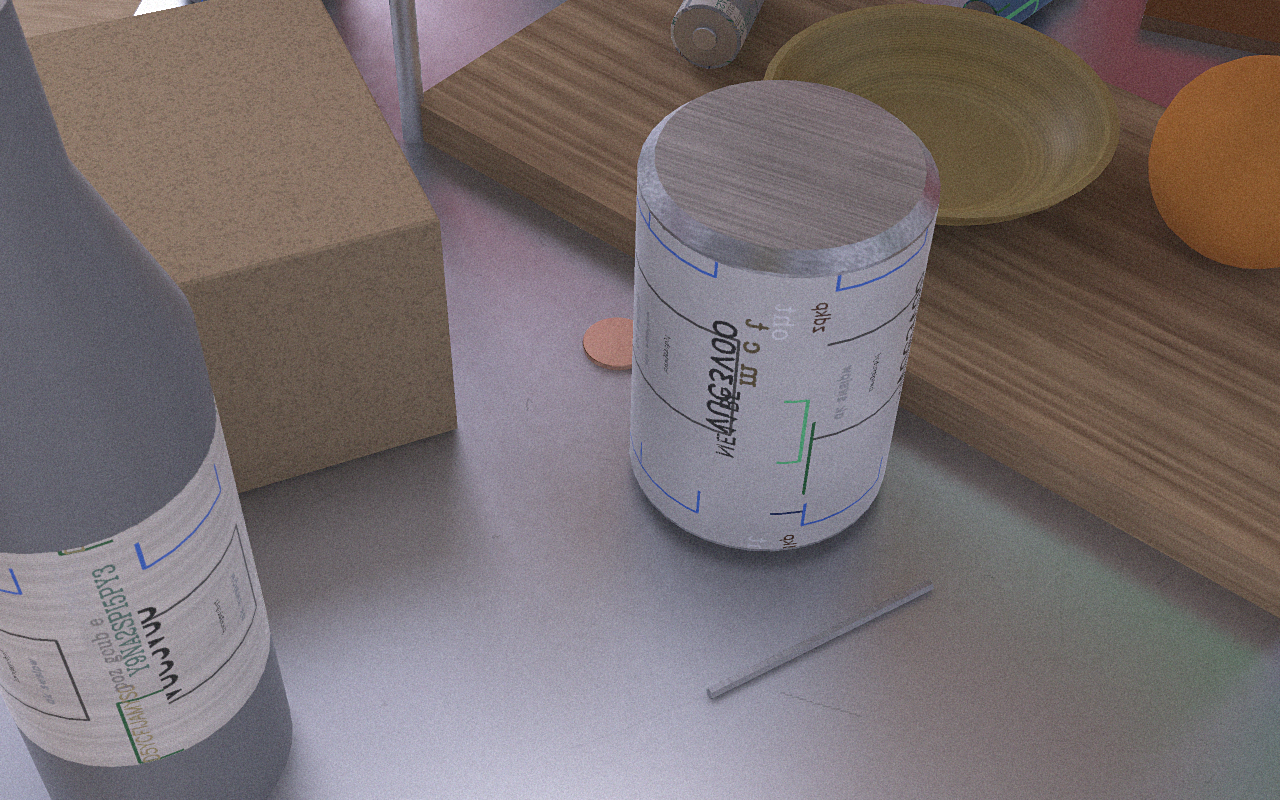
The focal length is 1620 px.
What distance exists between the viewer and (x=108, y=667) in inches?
12.90

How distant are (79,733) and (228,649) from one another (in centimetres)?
3.5

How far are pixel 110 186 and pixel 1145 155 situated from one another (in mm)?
337

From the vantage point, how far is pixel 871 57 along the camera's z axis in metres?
0.568

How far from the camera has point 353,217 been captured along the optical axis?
0.419 metres

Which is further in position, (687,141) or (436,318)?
(436,318)

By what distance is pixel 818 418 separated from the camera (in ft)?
1.336

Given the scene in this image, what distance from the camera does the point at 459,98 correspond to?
56.5cm

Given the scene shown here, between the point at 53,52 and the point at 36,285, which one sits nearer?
the point at 36,285

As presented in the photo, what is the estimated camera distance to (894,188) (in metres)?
0.386

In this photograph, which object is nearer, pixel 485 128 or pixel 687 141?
pixel 687 141

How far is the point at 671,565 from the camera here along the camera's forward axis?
445 mm

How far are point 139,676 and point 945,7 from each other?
372 mm

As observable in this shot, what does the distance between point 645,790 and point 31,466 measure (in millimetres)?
178

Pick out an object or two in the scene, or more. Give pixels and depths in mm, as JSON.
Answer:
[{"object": "can", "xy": [774, 308], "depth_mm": 378}]

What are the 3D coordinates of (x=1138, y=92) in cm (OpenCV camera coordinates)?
(18.5, -11.4, 60.3)

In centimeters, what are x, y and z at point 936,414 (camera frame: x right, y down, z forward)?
(8.8, 0.4, 48.0)

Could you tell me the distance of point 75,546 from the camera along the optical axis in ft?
0.985
